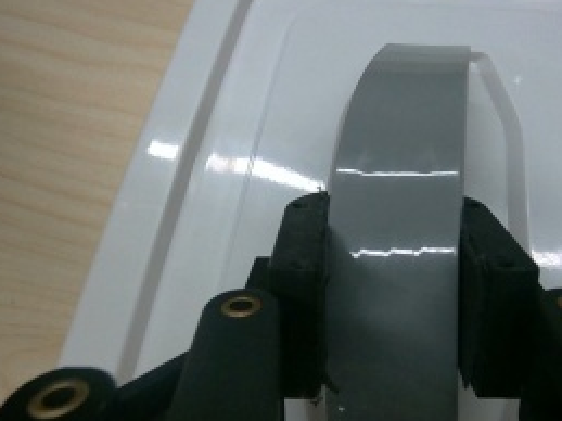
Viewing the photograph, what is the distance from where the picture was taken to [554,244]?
0.126 m

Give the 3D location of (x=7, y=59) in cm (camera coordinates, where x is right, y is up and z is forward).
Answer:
(-9.9, 5.5, 18.4)

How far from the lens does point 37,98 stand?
0.175 metres

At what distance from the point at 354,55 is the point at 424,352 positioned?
120mm

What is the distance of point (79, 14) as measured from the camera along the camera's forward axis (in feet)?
0.622

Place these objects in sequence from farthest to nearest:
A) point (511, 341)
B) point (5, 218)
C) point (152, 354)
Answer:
point (5, 218), point (152, 354), point (511, 341)

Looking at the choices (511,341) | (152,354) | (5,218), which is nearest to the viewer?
(511,341)

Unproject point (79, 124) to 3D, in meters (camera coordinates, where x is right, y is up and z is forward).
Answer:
(-0.068, 0.029, 0.169)

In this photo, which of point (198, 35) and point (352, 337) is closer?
point (352, 337)

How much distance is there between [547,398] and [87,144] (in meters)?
0.152

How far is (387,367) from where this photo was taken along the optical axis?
0.074 m

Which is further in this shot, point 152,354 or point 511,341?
point 152,354

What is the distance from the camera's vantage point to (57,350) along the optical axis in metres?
0.139

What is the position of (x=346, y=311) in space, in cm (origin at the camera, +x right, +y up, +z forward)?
(1.1, -1.6, 7.6)

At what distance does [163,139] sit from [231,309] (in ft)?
0.336

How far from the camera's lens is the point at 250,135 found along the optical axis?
158 mm

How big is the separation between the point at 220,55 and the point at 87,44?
0.051 m

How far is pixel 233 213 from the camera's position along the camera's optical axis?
0.484 feet

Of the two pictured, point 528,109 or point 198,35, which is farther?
point 198,35

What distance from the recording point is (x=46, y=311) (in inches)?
5.66

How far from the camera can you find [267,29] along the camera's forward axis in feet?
0.576

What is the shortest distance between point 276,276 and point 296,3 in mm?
140
